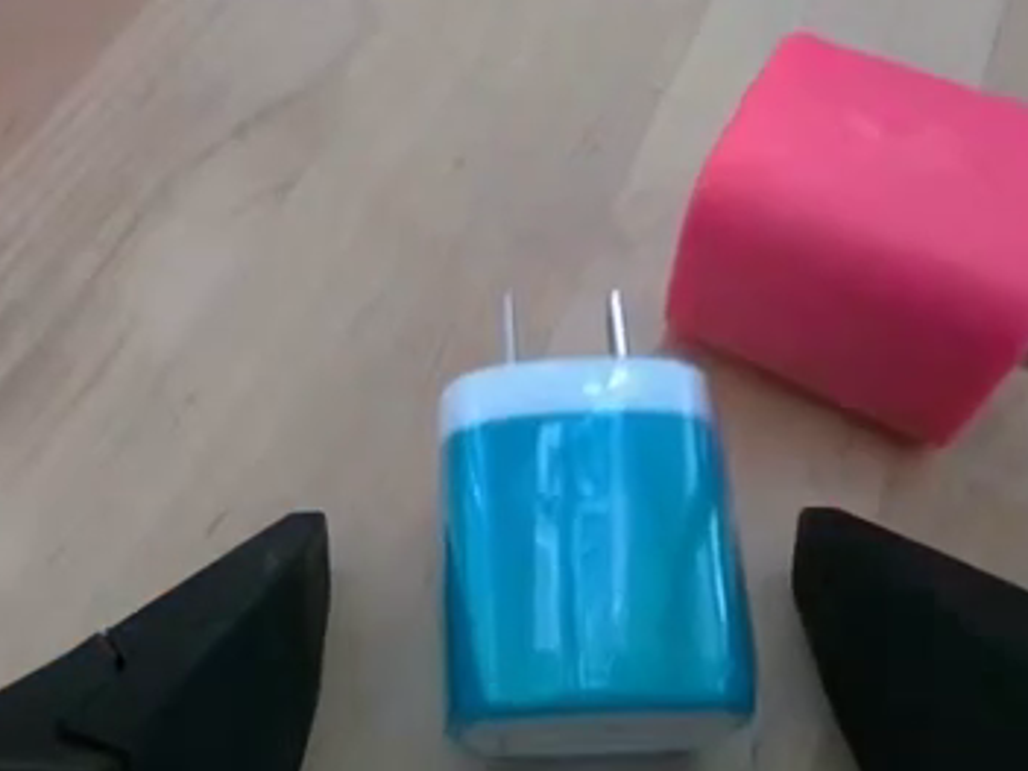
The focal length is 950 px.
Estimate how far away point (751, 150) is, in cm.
10.5
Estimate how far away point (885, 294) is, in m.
0.10
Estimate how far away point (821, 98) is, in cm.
10.8
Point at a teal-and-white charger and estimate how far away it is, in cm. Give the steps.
Location: (596, 561)
Edge pixels: (444, 530), (728, 519)
Span in the image = sqrt((728 - 444)**2 + (530 - 519)**2) = 284 px
Actual span ~ 2.7 cm
Distance from the camera = focal length * actual span / span in the image = 950 * 2.7 / 284 = 9.0 cm
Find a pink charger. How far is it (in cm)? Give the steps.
Location: (885, 233)
Edge pixels: (884, 432), (992, 94)
Span in the image = sqrt((992 - 884)**2 + (432 - 94)**2) = 355 px
Actual span ~ 4.1 cm
Distance from the camera = focal length * actual span / span in the image = 950 * 4.1 / 355 = 11.0 cm
